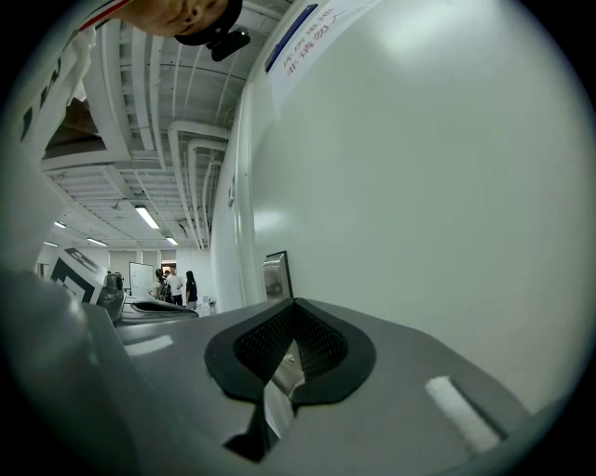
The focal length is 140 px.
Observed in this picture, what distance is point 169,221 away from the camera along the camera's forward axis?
7.601ft

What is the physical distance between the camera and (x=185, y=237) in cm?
301.5

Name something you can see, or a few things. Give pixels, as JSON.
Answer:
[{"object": "key", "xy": [287, 372]}]

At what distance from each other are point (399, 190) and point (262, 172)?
0.835 ft

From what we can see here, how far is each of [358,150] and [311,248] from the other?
0.102 metres

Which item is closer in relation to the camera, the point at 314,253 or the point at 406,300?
the point at 406,300

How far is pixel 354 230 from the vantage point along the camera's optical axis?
10.6cm

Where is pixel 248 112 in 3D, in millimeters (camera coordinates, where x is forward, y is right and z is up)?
(403, -186, 463)

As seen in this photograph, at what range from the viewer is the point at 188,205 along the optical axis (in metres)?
1.833

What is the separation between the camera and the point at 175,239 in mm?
2980

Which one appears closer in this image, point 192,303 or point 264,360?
point 264,360

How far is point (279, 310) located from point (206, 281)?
13.330 feet

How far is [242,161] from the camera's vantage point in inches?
14.98

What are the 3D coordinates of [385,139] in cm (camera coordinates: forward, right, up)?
(7.9, 6.1, 6.9)

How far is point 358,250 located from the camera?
0.339 feet

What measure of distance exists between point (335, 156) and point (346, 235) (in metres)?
0.073

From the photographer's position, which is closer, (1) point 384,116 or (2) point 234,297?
(1) point 384,116

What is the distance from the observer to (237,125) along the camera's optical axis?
26.38 inches
